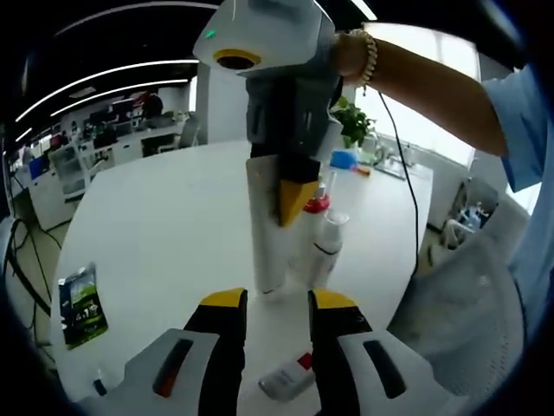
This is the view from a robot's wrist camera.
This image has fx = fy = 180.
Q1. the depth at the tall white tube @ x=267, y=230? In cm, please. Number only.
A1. 16.0

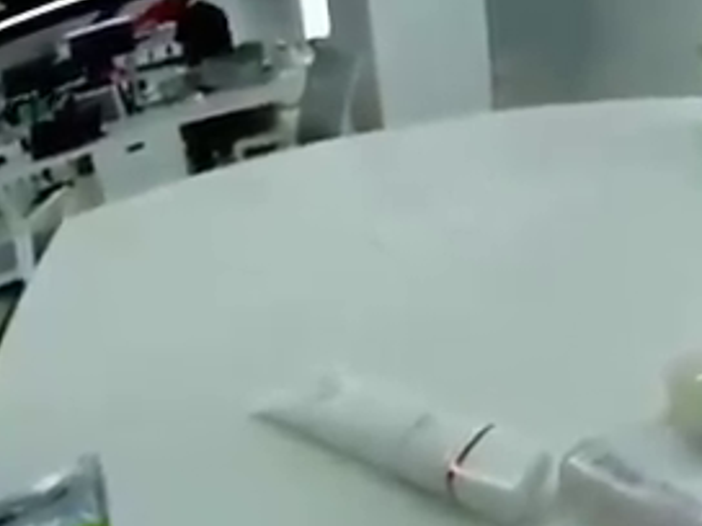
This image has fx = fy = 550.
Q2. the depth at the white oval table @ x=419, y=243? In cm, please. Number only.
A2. 56.5

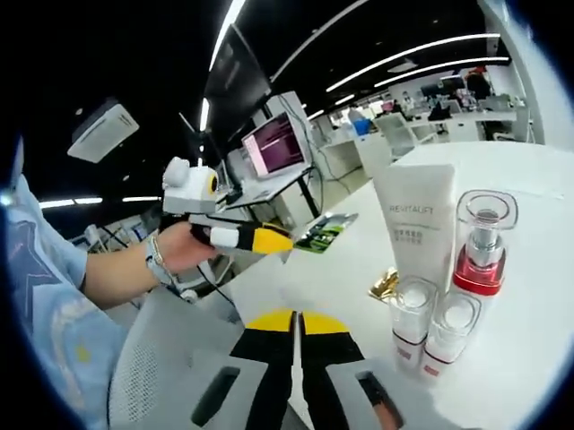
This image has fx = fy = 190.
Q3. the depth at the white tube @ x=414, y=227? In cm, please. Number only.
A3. 10.7

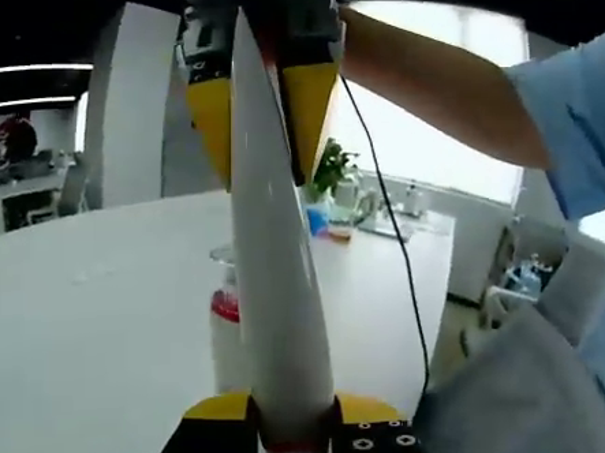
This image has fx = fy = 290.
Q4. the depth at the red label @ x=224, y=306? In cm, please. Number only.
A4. 20.6

